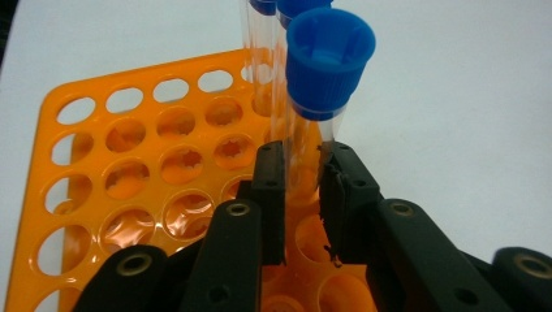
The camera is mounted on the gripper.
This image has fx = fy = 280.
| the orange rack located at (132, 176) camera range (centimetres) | 12.2 |
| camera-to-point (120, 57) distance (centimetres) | 22.3 |
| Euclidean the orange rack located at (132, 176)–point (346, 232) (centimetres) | 9.5 |
